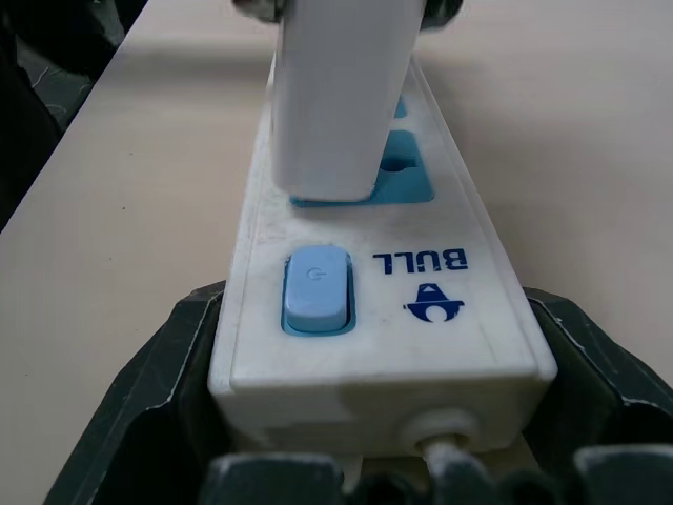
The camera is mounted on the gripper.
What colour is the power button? The power button is light blue.
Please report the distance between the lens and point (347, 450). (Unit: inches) 3 in
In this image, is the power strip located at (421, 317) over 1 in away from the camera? yes
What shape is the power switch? It is a rectangle with rounded corners.
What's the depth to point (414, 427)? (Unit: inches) 3 in
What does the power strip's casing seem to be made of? Hard plastic.
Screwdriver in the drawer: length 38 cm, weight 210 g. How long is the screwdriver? 38 cm.
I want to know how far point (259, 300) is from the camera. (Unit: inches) 3 in
